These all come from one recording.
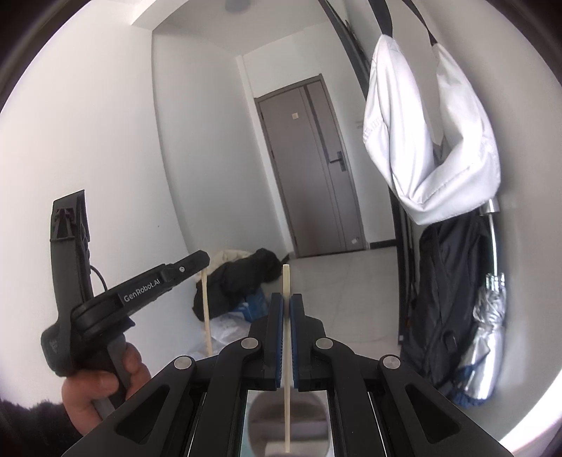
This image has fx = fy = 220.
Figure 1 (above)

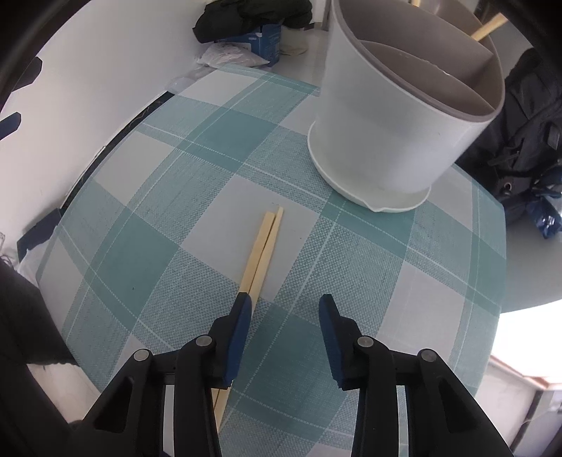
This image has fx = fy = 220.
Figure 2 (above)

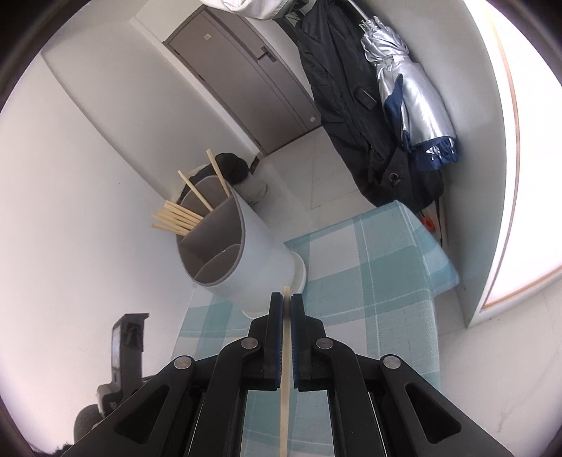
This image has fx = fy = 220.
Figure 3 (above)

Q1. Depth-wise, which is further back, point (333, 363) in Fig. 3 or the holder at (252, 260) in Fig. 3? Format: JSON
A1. {"answer": "holder at (252, 260) in Fig. 3"}

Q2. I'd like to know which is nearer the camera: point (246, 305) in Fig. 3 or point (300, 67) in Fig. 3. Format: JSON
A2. {"answer": "point (246, 305) in Fig. 3"}

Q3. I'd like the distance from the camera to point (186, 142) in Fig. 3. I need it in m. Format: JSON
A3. {"answer_m": 1.5}

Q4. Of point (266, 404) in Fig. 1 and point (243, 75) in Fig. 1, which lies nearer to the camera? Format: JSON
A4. {"answer": "point (266, 404) in Fig. 1"}

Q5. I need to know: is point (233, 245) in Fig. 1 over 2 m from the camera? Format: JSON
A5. {"answer": false}

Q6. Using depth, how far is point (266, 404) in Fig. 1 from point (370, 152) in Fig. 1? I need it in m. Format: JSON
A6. {"answer_m": 0.4}

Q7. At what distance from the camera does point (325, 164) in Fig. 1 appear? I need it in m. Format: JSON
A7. {"answer_m": 2.2}

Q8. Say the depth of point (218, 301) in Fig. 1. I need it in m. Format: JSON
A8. {"answer_m": 1.1}

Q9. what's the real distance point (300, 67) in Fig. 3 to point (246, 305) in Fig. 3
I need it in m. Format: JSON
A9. {"answer_m": 2.3}

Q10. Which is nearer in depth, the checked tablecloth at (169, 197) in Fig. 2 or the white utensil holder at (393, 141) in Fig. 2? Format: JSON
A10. {"answer": "white utensil holder"}

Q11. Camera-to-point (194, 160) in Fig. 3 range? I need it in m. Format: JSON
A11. {"answer_m": 1.5}

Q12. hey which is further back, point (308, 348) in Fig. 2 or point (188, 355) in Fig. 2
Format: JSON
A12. {"answer": "point (308, 348) in Fig. 2"}

